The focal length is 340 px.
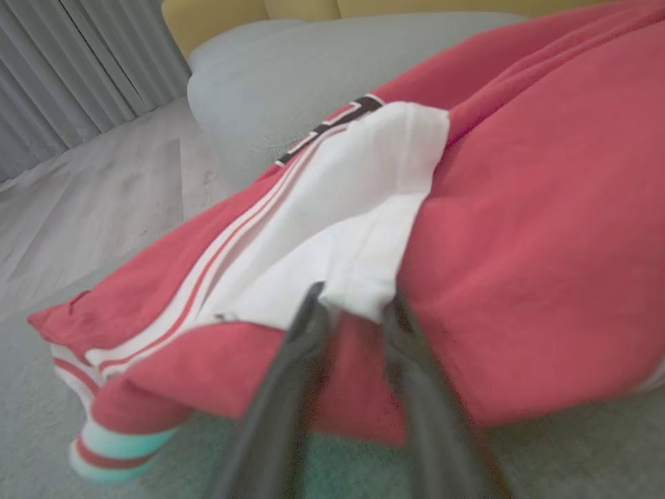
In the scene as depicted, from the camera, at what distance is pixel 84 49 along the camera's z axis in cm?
273.6

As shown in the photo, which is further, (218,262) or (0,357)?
(0,357)

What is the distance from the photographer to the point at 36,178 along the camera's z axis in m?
2.510

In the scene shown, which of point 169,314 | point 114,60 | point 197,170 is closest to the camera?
point 169,314

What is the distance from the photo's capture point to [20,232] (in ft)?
5.586

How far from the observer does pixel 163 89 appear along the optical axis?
119.82 inches

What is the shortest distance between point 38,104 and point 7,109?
220 mm

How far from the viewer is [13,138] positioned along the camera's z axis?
282.2 cm

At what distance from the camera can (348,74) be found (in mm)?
527

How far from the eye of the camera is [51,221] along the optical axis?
5.422ft

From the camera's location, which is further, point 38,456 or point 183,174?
point 183,174

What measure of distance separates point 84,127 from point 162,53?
0.908 metres

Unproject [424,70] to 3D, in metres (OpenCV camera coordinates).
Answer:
(0.050, -0.097, 0.184)

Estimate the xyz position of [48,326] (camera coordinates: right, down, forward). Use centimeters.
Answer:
(-11.8, 3.2, 14.3)

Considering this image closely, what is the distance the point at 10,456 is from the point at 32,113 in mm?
3691

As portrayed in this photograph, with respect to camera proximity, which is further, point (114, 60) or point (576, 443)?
point (114, 60)

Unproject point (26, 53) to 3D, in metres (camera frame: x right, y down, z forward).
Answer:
(-2.312, -1.483, 2.623)

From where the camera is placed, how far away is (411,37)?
0.573 m

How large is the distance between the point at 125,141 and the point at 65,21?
1151 mm

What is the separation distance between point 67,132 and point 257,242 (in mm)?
3693

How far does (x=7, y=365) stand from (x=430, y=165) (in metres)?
0.263

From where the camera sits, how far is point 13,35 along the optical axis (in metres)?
2.550

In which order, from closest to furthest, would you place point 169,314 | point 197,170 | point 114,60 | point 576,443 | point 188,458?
point 576,443 < point 188,458 < point 169,314 < point 197,170 < point 114,60
